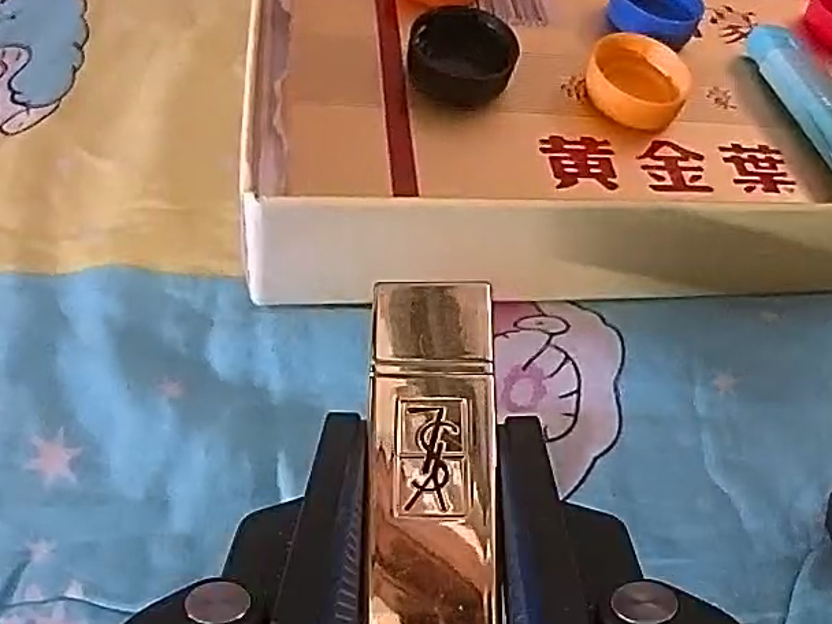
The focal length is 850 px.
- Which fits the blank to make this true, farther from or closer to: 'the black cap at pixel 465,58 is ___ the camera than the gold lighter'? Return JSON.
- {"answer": "farther from"}
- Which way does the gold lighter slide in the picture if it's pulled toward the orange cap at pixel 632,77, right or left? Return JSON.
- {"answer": "right"}
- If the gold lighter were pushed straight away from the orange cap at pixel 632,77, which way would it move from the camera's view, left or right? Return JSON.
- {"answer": "left"}
